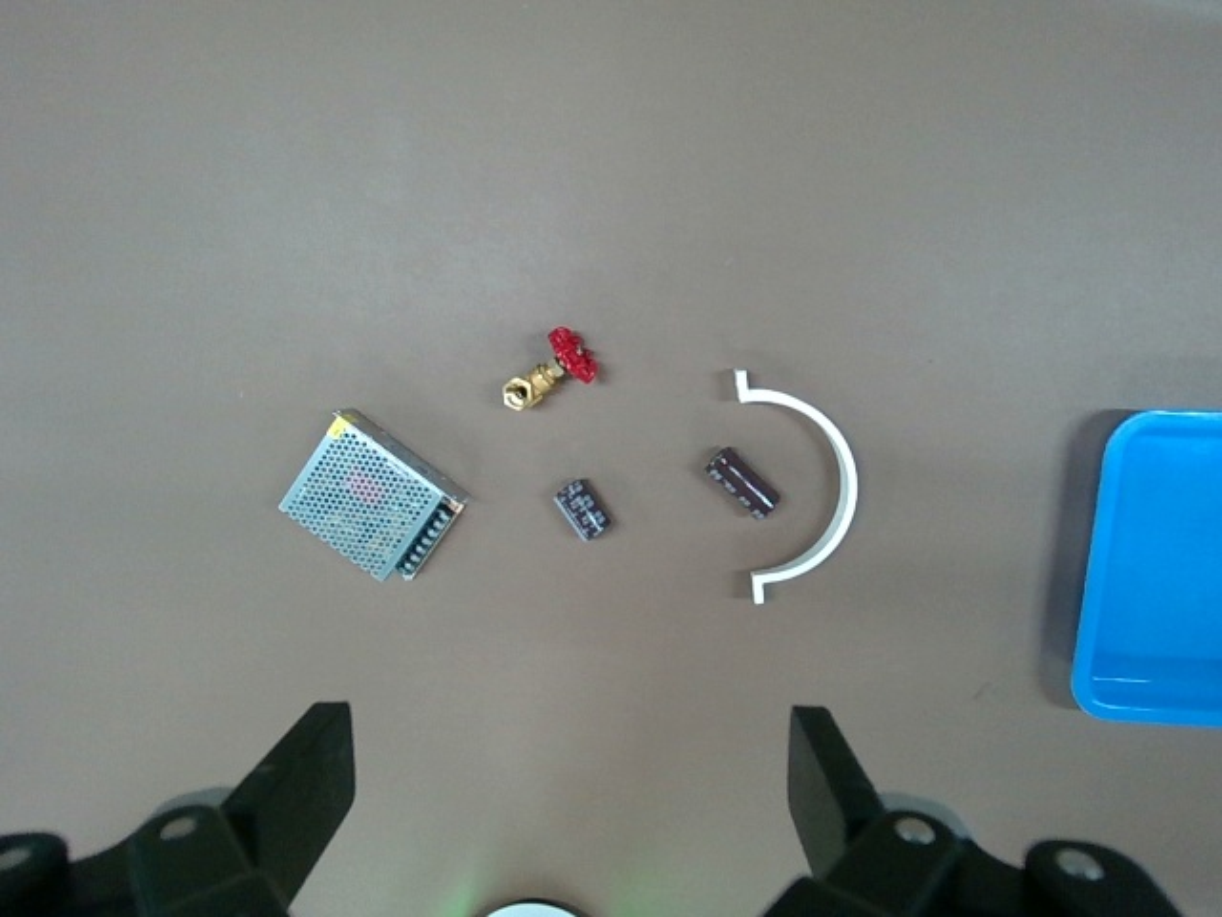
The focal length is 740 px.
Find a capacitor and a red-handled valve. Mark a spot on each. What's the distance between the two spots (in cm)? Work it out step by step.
Capacitor: pixel (739, 482), depth: about 61.1 cm
Red-handled valve: pixel (550, 373), depth: about 60.4 cm
Difference across the image: about 17.9 cm
Depth difference = 61.1 - 60.4 = 0.7 cm
Total distance = sqrt(difference across the image^2 + depth difference^2) = sqrt(17.9^2 + 0.7^2) = 17.9 cm
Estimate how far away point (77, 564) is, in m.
0.683
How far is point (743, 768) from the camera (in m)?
0.680
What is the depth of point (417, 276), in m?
0.623
